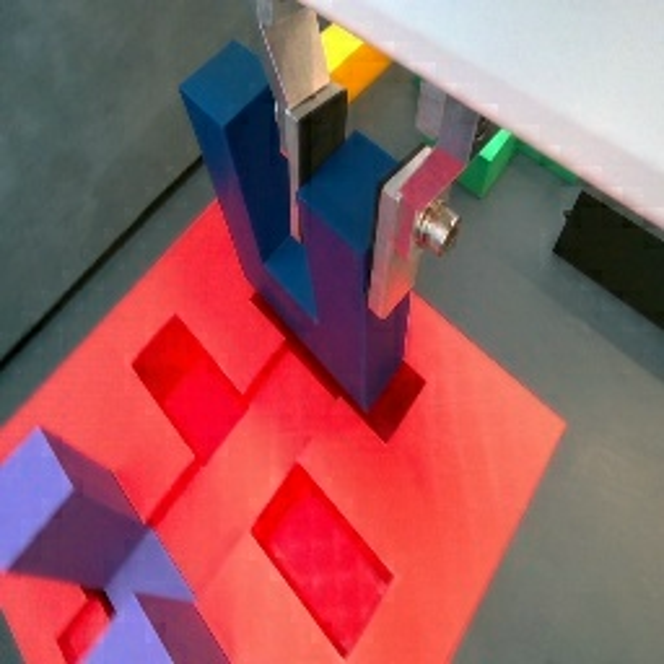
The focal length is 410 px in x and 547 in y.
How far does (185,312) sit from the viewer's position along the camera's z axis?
9.59 inches

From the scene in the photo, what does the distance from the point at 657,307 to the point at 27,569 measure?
1.176ft

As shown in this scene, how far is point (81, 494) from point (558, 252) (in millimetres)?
316

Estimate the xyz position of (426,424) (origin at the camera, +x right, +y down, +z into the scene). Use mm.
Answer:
(52, 34, 206)

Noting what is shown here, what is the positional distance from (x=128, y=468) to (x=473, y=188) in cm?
28.6

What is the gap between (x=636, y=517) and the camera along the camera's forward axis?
0.230 m

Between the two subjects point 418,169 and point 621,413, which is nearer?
point 418,169

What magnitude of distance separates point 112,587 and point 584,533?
256 mm

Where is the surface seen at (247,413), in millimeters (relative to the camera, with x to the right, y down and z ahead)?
(-43, 33, 229)

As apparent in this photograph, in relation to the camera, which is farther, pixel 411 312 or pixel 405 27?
pixel 411 312

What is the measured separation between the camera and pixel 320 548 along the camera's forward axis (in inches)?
8.89

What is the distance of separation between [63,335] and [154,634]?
24.3 centimetres

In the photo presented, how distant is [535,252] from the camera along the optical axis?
301 millimetres

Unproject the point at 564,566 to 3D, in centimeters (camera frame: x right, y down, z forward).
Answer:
(13.4, 9.7, 22.4)

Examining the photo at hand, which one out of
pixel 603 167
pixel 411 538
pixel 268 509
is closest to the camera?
pixel 603 167

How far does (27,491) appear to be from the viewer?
154 mm

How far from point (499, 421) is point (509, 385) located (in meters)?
0.017

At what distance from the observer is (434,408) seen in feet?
0.685

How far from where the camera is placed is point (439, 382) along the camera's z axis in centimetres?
21.4

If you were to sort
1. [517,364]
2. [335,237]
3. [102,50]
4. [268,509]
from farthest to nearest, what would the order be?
1. [102,50]
2. [517,364]
3. [268,509]
4. [335,237]

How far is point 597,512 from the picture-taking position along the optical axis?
23.3cm

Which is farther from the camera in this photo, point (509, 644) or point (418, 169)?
point (509, 644)

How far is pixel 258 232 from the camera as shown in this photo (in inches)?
7.56
